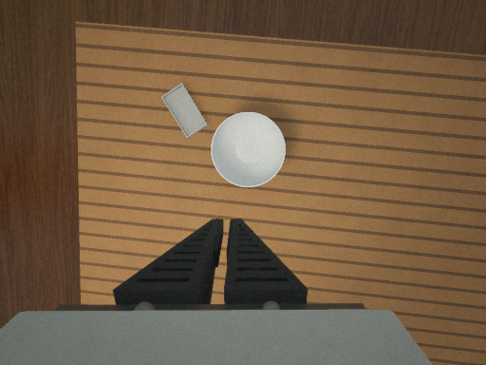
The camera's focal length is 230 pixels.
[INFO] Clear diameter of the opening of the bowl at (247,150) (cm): 14
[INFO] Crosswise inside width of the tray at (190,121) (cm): 5
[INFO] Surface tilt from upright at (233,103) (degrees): 90
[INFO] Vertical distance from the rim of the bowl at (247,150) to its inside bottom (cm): 6
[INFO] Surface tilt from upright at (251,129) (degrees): 54
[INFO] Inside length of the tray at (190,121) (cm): 9
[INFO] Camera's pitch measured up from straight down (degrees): 9
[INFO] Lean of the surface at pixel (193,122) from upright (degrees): 90
